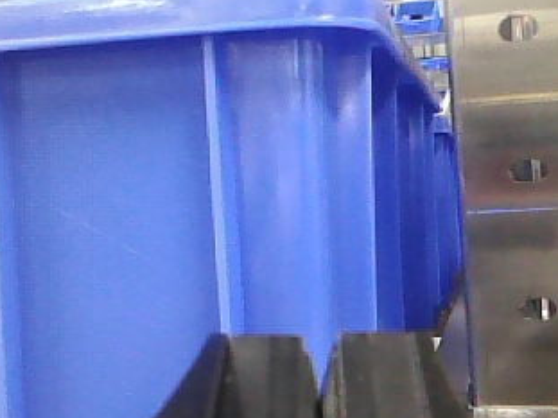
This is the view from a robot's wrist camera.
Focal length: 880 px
Estimate, in the real 3D scene, the distance from the large blue bin near (x=74, y=269) to pixel (x=318, y=237).
(A) 0.07 m
(B) 0.02 m
(C) 0.01 m
(D) 0.04 m
=> A
Quick sanity check: pixel (x=418, y=95) more than 0.3 m out from the camera?
(A) No
(B) Yes
=> B
Distance of the large blue bin near (x=74, y=269) from the lens?
(A) 0.43 m
(B) 0.27 m
=> B
